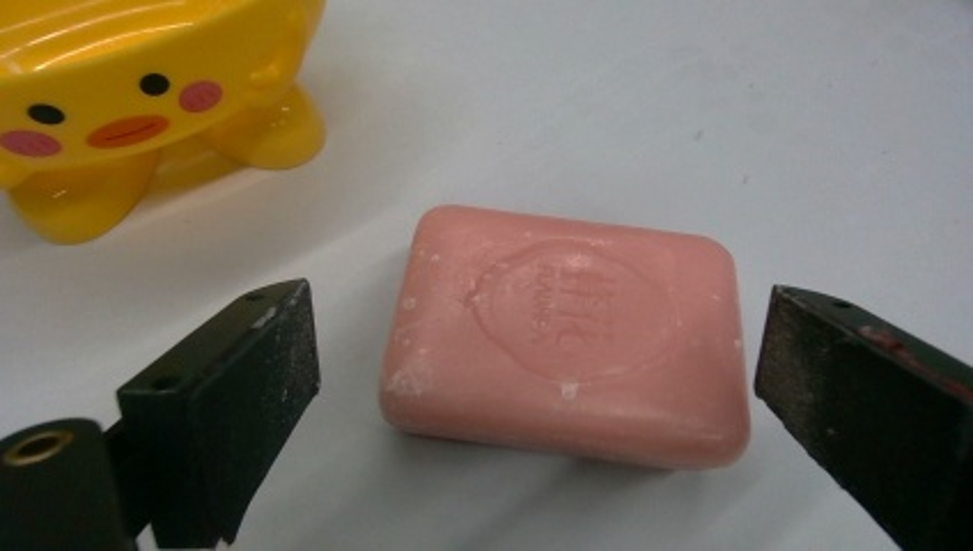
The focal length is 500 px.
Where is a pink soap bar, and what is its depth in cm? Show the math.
Position in the image: (565, 350)
Edges: (394, 313), (742, 360)
Span in pixels = √((742 − 394)² + (360 − 313)²) = 351 px
Actual span ≈ 7.2 cm
Depth = focal length × actual span / span in pixels = 500 × 7.2 / 351 = 10.3 cm
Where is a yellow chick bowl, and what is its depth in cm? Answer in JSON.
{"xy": [134, 74], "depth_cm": 10.3}
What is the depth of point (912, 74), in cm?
19.1
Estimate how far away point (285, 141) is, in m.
0.152
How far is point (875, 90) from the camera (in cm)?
18.6
